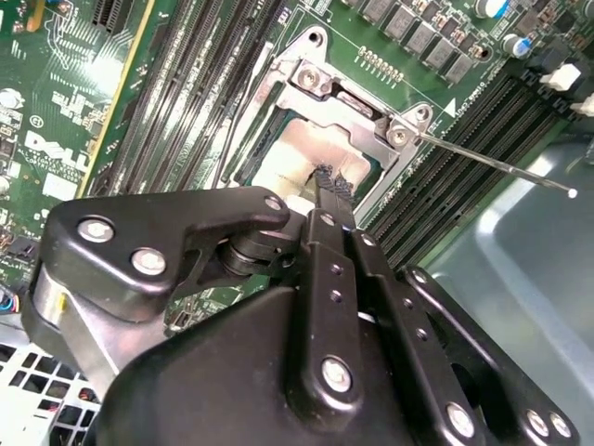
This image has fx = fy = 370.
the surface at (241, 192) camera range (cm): 11.0
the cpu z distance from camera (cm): 15.8
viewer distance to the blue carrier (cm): blue carrier not found
